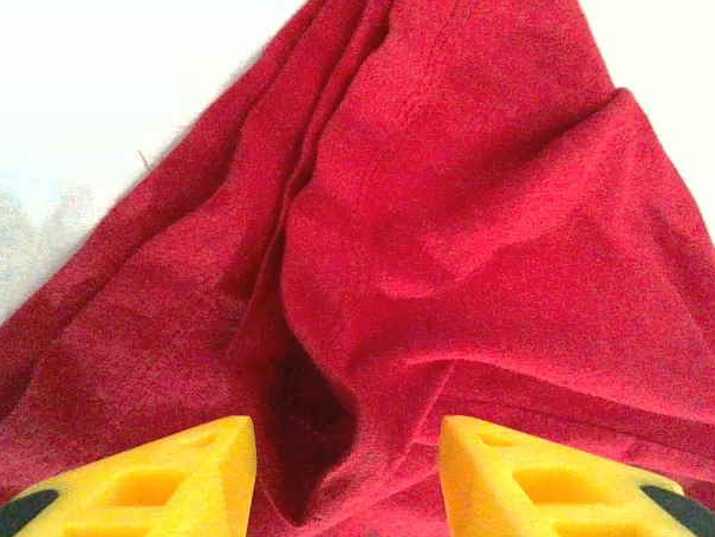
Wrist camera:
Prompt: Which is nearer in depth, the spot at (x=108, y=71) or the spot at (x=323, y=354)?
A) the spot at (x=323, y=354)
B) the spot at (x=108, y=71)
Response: B

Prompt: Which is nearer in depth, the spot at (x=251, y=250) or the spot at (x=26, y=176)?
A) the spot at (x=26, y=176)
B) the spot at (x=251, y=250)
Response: A

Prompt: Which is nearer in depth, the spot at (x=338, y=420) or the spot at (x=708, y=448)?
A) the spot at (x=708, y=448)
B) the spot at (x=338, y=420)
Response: B

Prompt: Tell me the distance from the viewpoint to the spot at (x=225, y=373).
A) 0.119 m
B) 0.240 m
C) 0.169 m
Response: A

